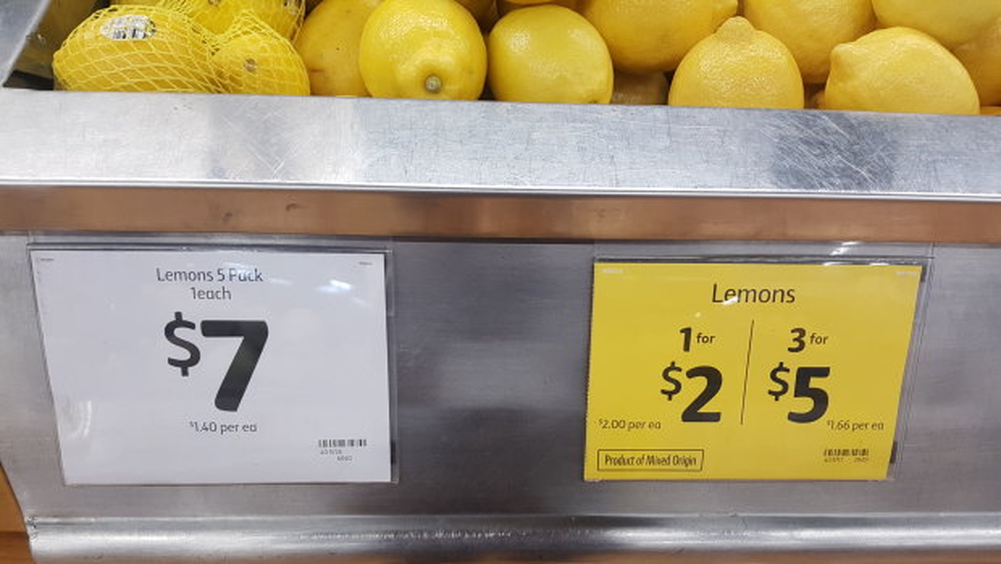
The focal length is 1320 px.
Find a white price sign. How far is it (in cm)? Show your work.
Location: (218, 366)
Edges: (47, 353), (386, 378)
Apparent span = √((386 - 47)² + (378 - 353)²) = 340 px
Actual span ≈ 15.3 cm
Depth = focal length · actual span / apparent span = 1320 · 15.3 / 340 = 59.4 cm
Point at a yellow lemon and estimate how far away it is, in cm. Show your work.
Location: (898, 76)
Edges: (832, 70), (972, 83)
Apparent span = √((972 - 832)² + (83 - 70)²) = 141 px
Actual span ≈ 6.9 cm
Depth = focal length · actual span / apparent span = 1320 · 6.9 / 141 = 64.6 cm
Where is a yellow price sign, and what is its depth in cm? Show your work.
Location: (746, 369)
Edges: (588, 385), (904, 356)
Apparent span = √((904 - 588)² + (385 - 356)²) = 317 px
Actual span ≈ 14.5 cm
Depth = focal length · actual span / apparent span = 1320 · 14.5 / 317 = 60.4 cm
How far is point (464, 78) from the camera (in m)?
0.65
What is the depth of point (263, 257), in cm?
57.4
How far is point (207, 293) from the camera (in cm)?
57.9
